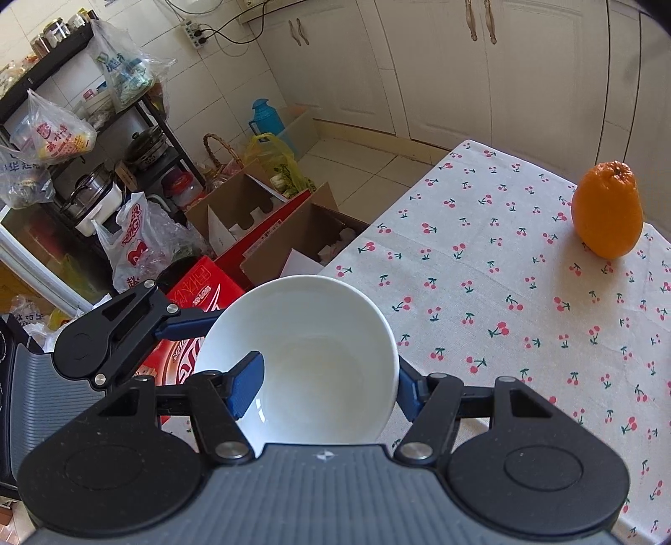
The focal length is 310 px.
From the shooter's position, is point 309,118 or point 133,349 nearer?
point 133,349

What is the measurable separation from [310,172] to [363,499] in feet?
5.031

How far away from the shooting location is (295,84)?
55.98 inches

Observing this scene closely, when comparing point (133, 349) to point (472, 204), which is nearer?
point (133, 349)

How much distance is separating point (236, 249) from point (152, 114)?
2.590ft

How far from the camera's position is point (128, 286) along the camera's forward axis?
1.071m

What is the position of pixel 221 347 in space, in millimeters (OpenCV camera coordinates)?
(-55, 32, 158)

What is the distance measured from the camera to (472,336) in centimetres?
23.1

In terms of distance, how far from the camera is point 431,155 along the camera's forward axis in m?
1.163

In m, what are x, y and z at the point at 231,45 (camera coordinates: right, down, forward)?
(-0.484, -1.256, 1.210)

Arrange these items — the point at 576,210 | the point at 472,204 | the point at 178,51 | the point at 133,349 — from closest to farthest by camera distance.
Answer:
1. the point at 133,349
2. the point at 576,210
3. the point at 472,204
4. the point at 178,51

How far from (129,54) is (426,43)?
99.4 cm

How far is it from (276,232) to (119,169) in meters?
0.867

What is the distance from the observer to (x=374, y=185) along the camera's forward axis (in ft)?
4.114

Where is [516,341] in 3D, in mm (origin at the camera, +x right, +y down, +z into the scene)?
(154, 44, 215)

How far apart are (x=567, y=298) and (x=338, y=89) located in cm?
139.8

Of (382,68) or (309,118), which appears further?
(309,118)

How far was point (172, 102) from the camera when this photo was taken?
4.024ft

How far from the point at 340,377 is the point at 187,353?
17.04 inches

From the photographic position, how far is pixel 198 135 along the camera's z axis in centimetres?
140.8

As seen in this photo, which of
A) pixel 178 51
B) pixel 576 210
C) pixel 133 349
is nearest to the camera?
pixel 133 349

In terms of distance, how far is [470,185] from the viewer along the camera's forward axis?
1.041 feet

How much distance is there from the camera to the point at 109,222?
3.339 ft
